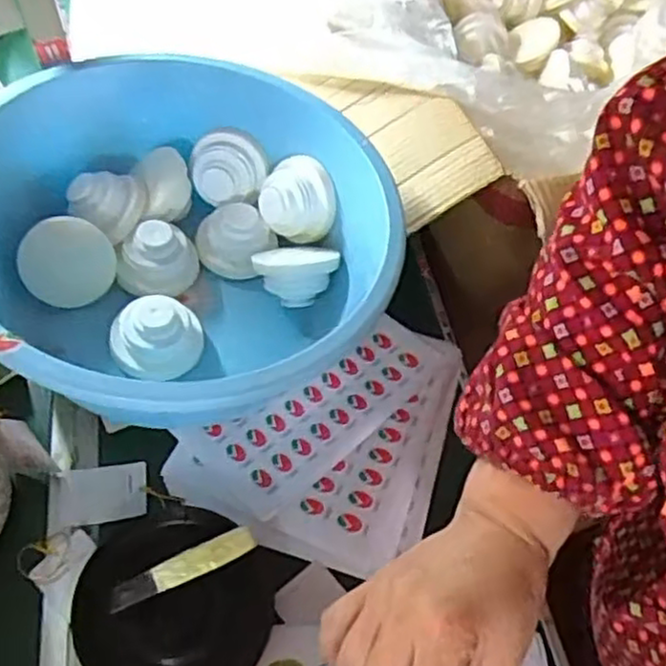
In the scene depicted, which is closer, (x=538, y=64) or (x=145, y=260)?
(x=145, y=260)

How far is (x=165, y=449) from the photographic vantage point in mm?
595

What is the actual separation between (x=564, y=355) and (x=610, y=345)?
0.022m

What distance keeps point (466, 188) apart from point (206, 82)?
0.261m

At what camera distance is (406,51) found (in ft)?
2.602

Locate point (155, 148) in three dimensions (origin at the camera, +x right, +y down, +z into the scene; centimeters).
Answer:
(-17.6, -18.2, 70.9)

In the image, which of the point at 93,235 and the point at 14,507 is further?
the point at 93,235

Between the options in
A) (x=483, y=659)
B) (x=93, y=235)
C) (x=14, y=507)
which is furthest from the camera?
(x=93, y=235)

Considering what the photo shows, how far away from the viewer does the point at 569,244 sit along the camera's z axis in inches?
14.32

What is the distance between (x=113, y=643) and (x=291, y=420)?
0.225m

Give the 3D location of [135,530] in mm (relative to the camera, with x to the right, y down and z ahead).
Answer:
(-153, 153, 542)

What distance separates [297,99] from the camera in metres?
0.663

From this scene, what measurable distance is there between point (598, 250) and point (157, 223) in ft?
1.411

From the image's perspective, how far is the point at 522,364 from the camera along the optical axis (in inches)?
14.80

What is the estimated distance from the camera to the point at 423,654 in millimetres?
340

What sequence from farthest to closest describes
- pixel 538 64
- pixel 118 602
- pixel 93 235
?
pixel 538 64 > pixel 93 235 > pixel 118 602

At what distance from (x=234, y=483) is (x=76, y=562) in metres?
0.133

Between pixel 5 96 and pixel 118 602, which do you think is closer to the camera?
pixel 118 602

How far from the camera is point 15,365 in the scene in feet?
1.520

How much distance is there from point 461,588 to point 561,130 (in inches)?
21.07

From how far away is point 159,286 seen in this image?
0.661 m

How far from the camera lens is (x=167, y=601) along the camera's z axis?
508mm

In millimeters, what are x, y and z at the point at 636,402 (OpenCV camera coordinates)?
(151, 35, 365)
